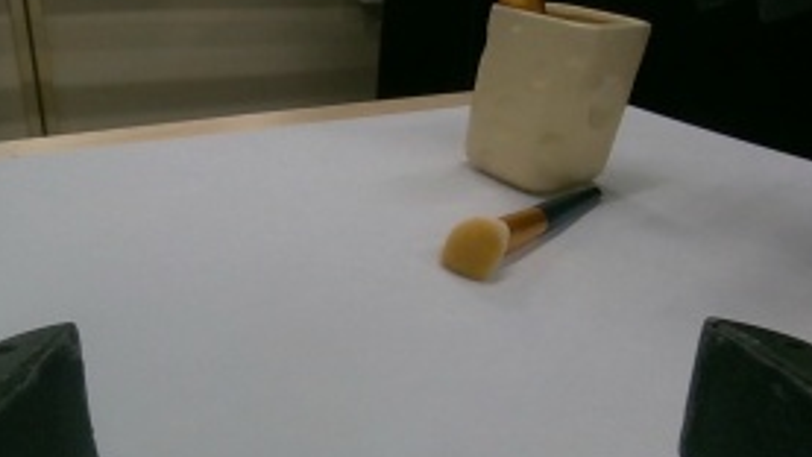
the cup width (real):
9.7 centimetres.
